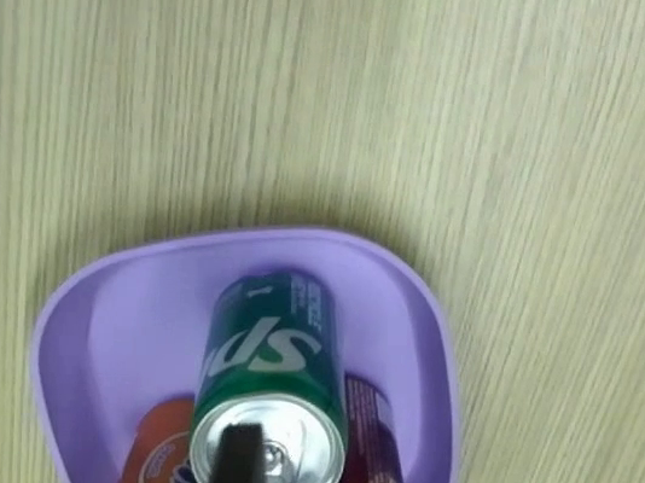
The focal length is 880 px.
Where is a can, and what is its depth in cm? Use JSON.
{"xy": [273, 372], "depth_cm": 30.5}
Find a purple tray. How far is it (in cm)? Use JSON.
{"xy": [117, 344], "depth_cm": 40.6}
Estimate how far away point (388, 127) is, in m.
0.361
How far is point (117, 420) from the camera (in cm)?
42.6
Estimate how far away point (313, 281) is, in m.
0.383
